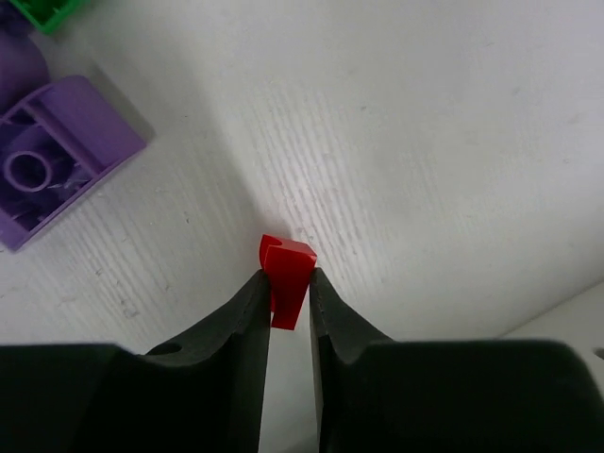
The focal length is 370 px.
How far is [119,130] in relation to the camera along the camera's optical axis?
0.427ft

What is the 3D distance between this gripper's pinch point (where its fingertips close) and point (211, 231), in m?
0.040

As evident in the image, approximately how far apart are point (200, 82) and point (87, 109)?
0.041m

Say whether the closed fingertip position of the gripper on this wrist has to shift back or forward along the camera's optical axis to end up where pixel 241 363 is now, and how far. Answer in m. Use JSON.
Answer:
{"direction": "back", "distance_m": 0.080}

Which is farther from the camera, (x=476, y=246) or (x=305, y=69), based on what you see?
(x=476, y=246)

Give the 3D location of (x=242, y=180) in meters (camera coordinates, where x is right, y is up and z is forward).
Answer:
(-0.026, 0.020, 0.155)

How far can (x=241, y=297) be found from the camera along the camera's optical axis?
4.33 inches

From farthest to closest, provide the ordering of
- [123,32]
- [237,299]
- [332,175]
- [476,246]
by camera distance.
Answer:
[476,246], [332,175], [123,32], [237,299]

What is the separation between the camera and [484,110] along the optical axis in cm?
16.9

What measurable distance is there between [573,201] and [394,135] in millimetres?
107

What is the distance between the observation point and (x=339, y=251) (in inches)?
6.79

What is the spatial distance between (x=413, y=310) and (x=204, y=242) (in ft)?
0.357

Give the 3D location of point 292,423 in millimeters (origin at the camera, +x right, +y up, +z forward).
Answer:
(-6, -101, 192)

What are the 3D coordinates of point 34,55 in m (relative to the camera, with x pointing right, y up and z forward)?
(-0.091, 0.059, 0.124)

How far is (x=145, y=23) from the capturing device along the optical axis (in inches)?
5.27

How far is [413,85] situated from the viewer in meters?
0.159

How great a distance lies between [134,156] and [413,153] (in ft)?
0.386

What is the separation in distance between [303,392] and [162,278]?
0.091 m

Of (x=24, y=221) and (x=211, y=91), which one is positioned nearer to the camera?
(x=24, y=221)

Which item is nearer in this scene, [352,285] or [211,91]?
[211,91]

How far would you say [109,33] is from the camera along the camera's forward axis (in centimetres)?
13.2

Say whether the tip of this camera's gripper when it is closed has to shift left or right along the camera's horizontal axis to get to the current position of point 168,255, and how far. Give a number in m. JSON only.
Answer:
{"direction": "left", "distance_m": 0.052}

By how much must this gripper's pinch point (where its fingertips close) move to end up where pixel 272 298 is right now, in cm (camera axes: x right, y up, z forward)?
(-0.7, -0.7, -0.6)

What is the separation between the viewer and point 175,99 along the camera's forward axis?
14.2 centimetres

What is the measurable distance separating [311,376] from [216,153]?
11.7 centimetres

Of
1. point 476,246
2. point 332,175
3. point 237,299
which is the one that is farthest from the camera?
point 476,246

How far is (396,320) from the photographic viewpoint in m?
0.188
